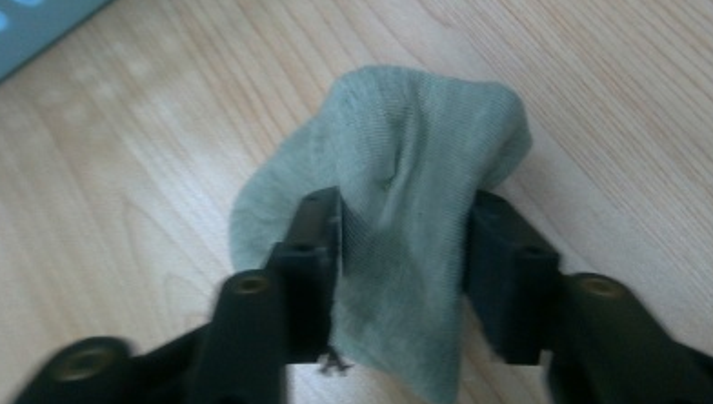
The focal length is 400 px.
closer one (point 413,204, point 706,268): point 413,204
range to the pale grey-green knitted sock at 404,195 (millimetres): 91
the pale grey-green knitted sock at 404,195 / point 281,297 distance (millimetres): 38
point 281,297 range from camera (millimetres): 67
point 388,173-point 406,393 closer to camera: point 388,173
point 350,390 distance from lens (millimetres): 123
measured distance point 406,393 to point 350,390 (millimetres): 18
